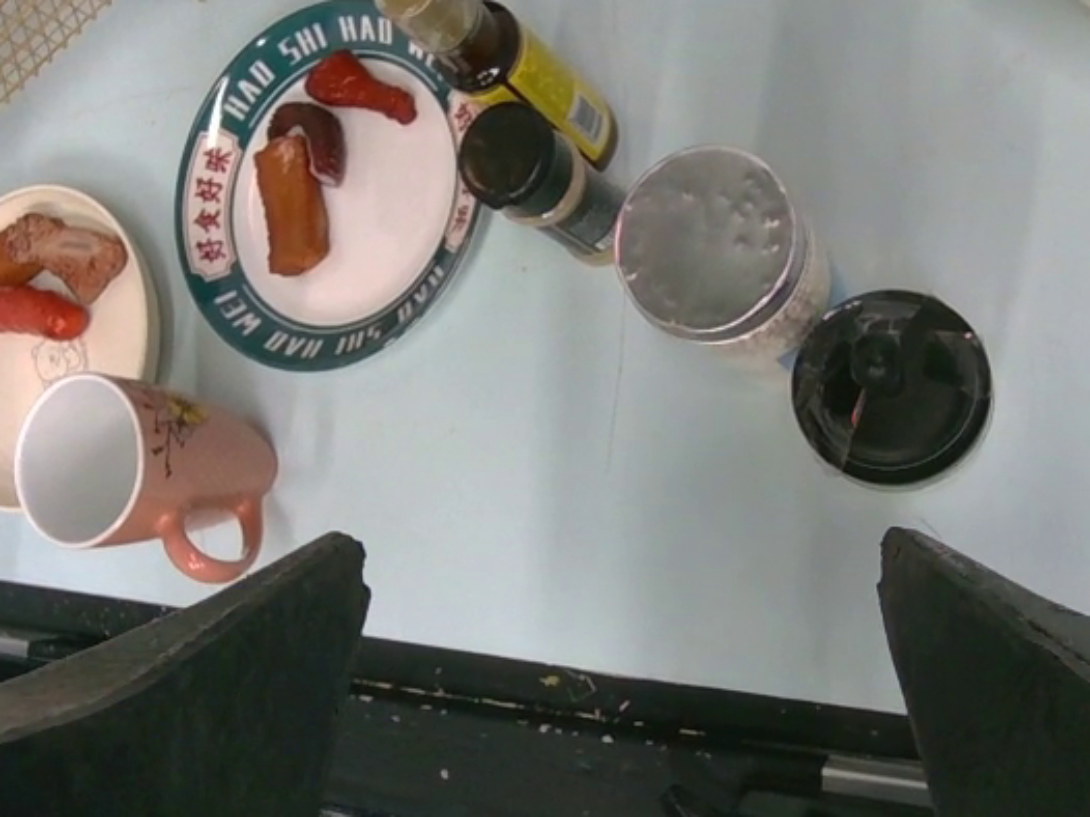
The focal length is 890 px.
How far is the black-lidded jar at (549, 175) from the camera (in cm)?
34.2
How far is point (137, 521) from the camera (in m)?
0.403
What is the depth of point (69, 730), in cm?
7.1
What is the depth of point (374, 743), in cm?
46.2
